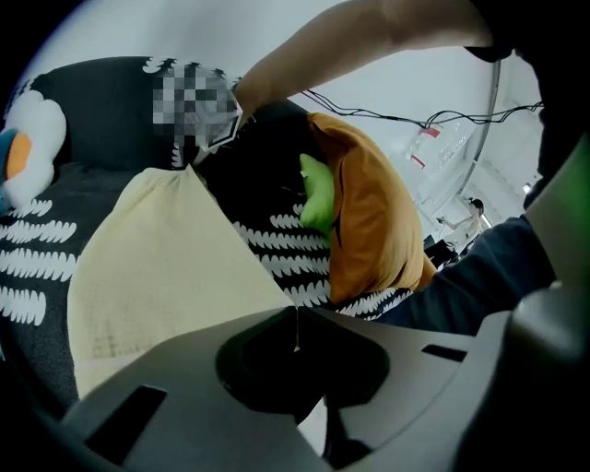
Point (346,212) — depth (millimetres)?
about 190 millimetres
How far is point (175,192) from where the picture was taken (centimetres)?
about 21.0 centimetres
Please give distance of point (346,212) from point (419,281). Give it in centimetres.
about 37.9 centimetres
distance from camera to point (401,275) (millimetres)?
about 218 millimetres
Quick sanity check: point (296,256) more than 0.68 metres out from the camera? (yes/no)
no
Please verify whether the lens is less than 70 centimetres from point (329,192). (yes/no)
yes
